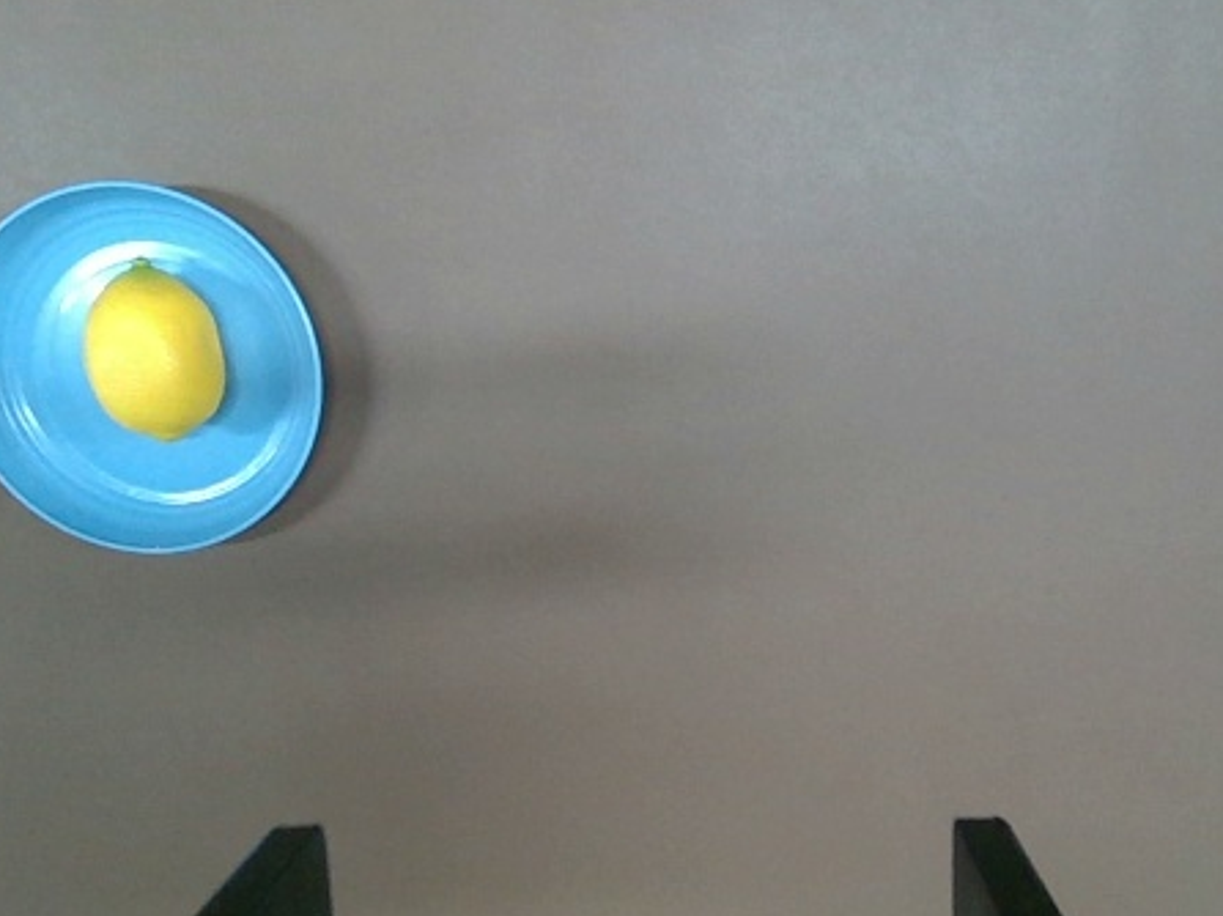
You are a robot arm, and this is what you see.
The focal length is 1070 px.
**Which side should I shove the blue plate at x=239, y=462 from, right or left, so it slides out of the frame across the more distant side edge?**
Left.

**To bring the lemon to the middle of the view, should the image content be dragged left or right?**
Right.

